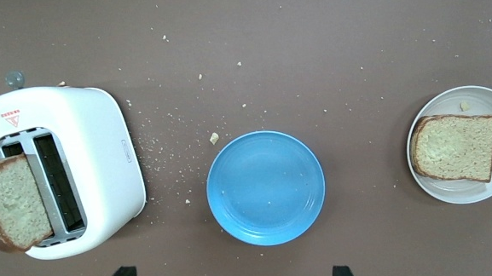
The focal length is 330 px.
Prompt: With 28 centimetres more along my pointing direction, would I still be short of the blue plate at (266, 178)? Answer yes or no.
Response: Yes.

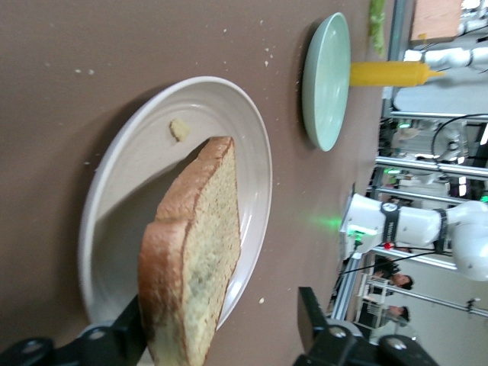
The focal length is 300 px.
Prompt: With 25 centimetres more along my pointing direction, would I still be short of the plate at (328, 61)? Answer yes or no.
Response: Yes.

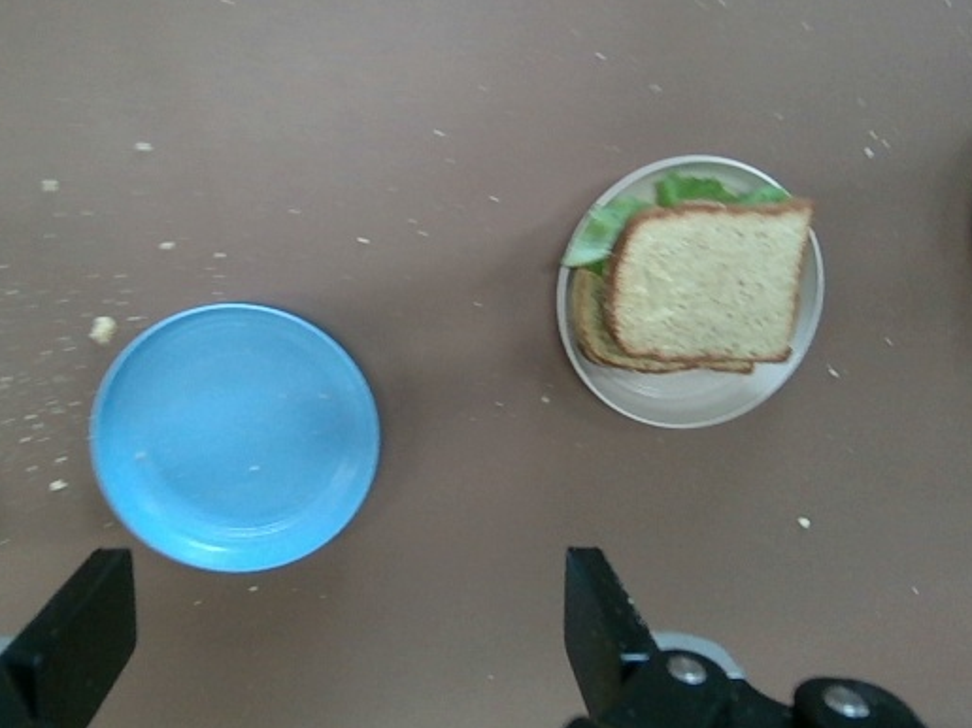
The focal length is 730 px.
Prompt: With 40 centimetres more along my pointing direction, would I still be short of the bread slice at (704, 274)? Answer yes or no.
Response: No.

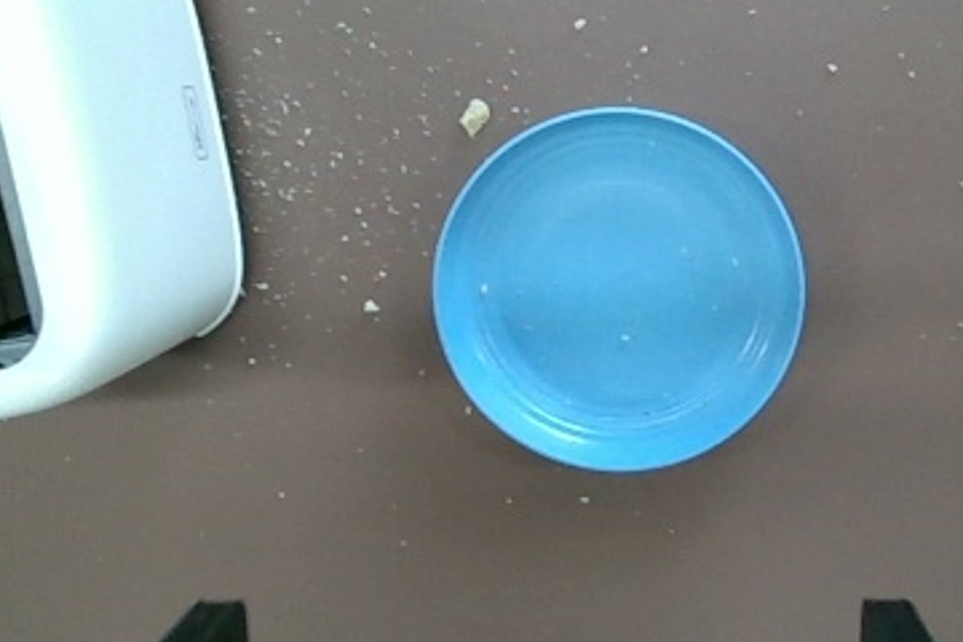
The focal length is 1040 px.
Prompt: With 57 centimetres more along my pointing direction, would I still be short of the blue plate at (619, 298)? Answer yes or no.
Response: No.

